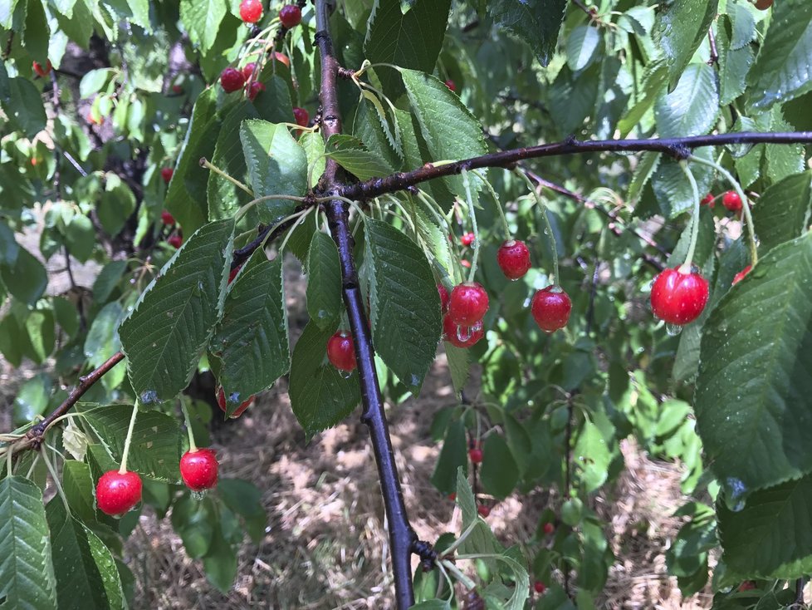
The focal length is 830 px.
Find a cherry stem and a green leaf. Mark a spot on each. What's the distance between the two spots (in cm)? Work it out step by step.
Cherry stem: at (545, 222), depth ~ 30.1 cm
Green leaf: at (178, 314), depth ~ 32.1 cm
Difference in the image plane ~ 14.3 cm
Depth difference = 32.1 - 30.1 = 2.0 cm
Distance = sqrt(difference in the image plane**2 + depth difference**2) = sqrt(14.3**2 + 2.0**2) = 14.4 cm
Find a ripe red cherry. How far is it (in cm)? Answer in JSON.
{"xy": [678, 296], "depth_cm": 28.6}
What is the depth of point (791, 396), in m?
0.24
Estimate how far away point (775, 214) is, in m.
0.26
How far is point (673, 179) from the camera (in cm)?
43.3
